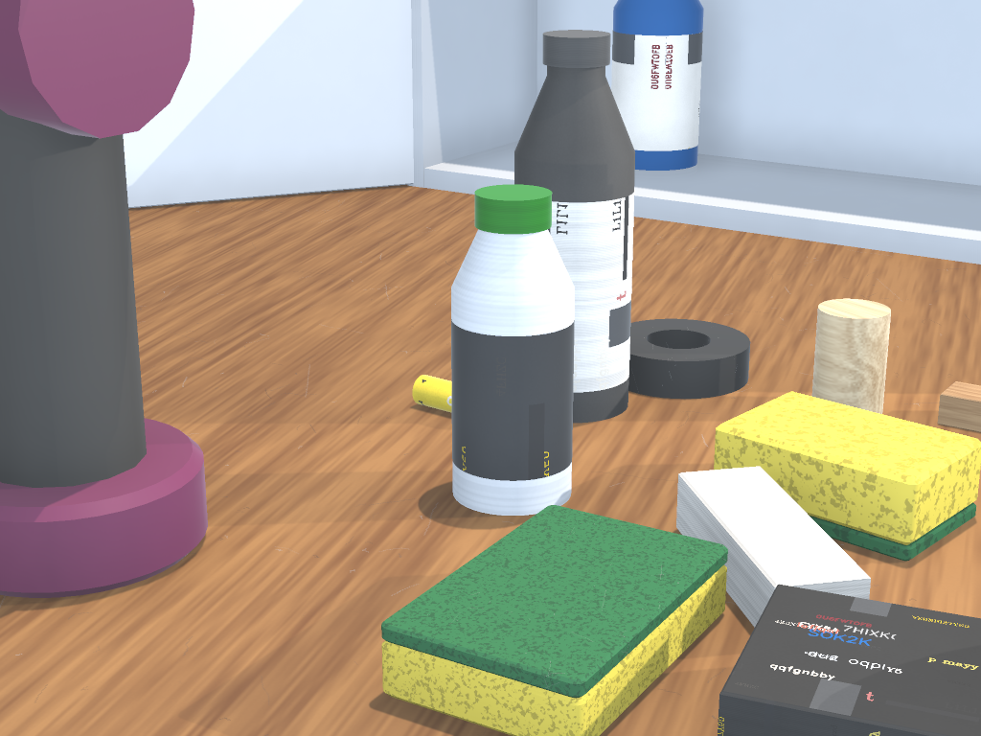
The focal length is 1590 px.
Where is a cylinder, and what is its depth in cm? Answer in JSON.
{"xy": [852, 353], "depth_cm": 72.2}
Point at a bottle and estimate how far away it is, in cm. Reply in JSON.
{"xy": [586, 209], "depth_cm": 69.8}
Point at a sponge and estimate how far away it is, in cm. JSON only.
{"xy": [858, 471], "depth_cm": 59.4}
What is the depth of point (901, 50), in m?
1.160
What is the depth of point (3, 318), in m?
0.550
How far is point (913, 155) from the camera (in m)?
1.176
